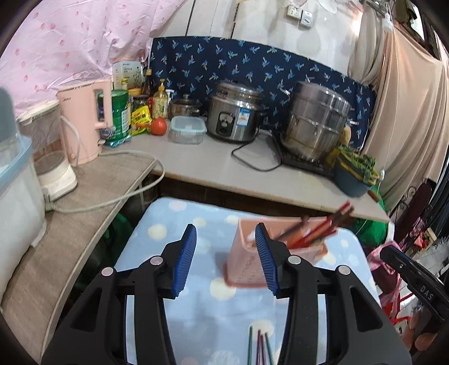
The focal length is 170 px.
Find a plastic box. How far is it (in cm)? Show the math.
Position in the image: (186, 130)
Edge pixels: (168, 129), (206, 131)
Size in pixels = sqrt((206 - 168)^2 + (131 - 129)^2) = 38 px
Physical size: about 14.8 cm
Depth = focal length * physical size / size in pixels = 170 * 14.8 / 38 = 66.2 cm
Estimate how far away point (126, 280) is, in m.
0.062
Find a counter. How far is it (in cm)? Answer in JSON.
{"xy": [213, 166], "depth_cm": 57.9}
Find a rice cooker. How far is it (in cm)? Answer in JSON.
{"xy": [234, 112], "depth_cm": 66.8}
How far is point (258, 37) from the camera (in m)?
0.749
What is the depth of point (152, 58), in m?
0.782
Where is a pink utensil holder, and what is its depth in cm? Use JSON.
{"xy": [247, 261], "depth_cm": 23.8}
